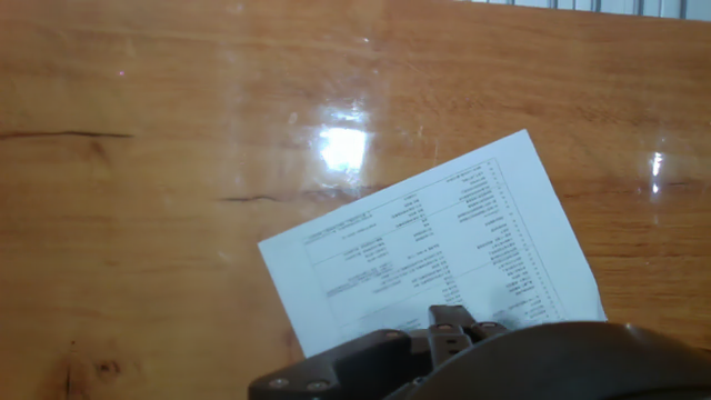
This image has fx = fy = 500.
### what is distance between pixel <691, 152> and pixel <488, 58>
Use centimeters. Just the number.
23.0

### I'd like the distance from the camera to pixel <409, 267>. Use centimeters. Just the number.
50.8

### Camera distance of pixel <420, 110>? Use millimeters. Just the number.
513

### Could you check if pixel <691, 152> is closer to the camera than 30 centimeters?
no

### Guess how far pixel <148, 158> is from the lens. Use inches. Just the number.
19.9

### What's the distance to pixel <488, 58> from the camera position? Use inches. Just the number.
20.3

